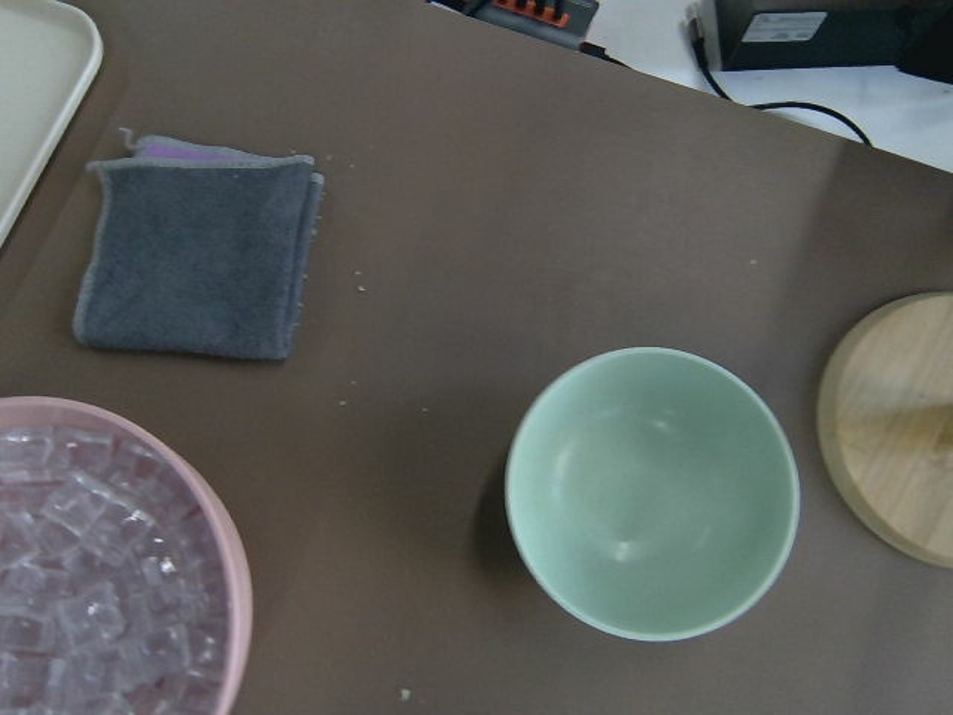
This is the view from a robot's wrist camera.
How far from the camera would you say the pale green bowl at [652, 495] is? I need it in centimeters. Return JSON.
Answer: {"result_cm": 36.6}
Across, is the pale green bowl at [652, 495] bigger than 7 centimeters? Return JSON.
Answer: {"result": true}
